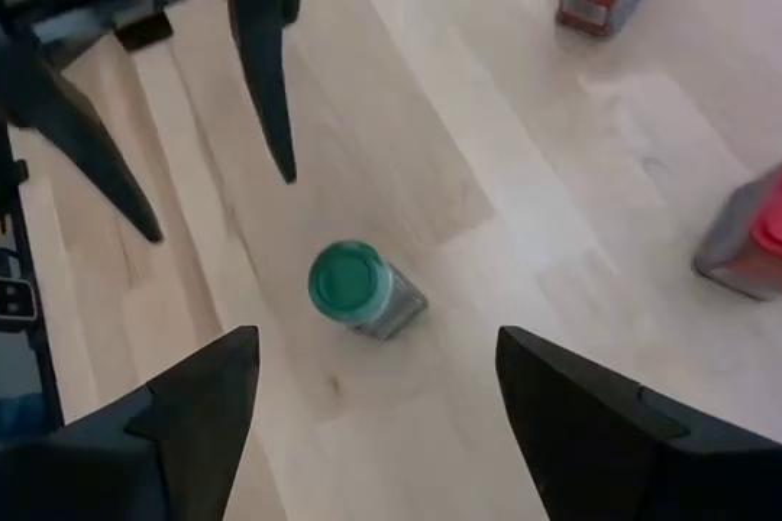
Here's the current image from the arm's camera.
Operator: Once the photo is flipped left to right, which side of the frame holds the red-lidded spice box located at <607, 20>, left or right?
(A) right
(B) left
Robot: B
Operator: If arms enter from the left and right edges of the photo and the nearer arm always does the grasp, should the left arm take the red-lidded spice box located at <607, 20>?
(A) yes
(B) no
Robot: B
